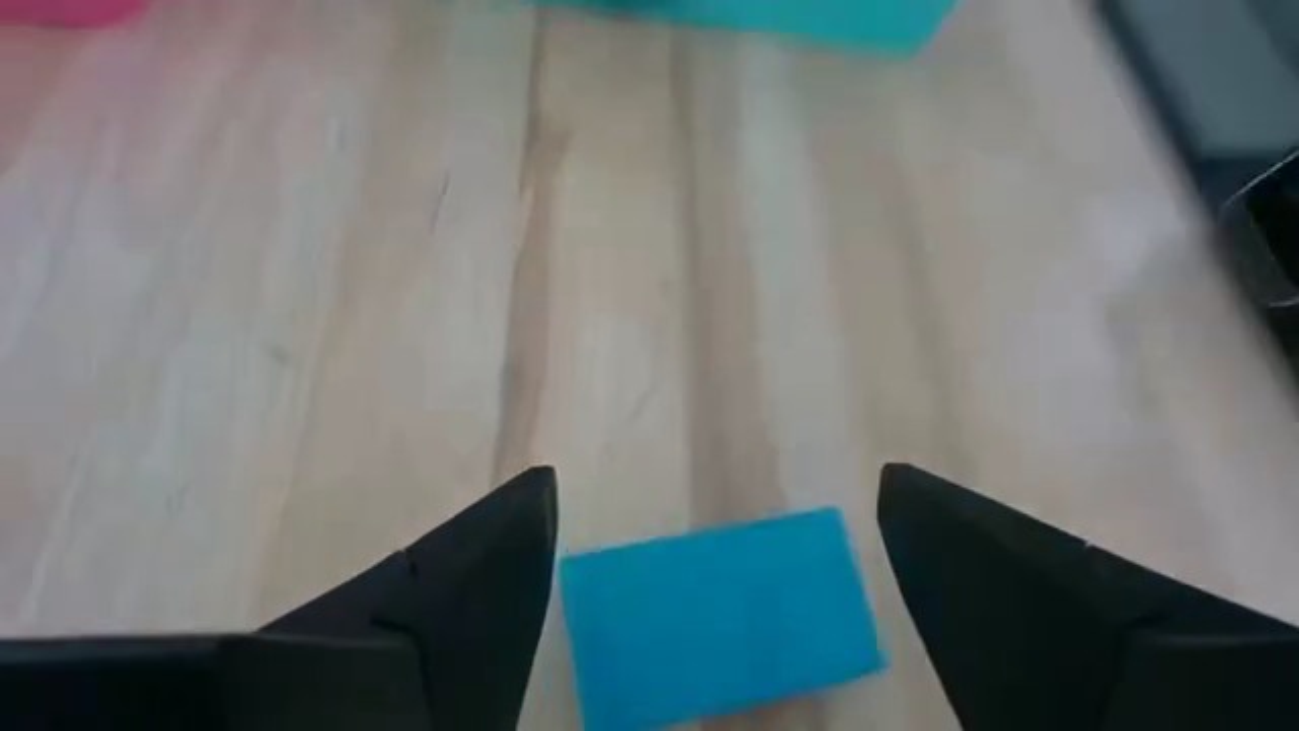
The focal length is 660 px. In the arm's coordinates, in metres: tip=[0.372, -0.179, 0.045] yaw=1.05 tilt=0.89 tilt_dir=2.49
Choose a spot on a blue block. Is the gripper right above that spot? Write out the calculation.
Blue block: pixel (719, 616)
Spot straight below the gripper: (673, 548)
Error right in the image ≈ 0.009 m
Error up in the image ≈ -0.014 m
Image right, in the arm's axes = (cos(yaw), sin(yaw)) = (cos(1.05), sin(1.05)) = (0.498, 0.867)
Image up, in the arm's axes = (-sin(yaw), cos(yaw)) = (-0.867, 0.498)
Move = error right × image right + error up × image up = 0.009 × (0.498, 0.867) + (-0.014) × (-0.867, 0.498) = (0.017, 0.001) m
Target = tip + move = (0.372, -0.179) + (0.017, 0.001) = (0.389, -0.178) m
Length of the move = √(0.017² + 0.001²) = 0.017 m
Lined up (within 0.02 m)? 0.017 < 0.02, so yes
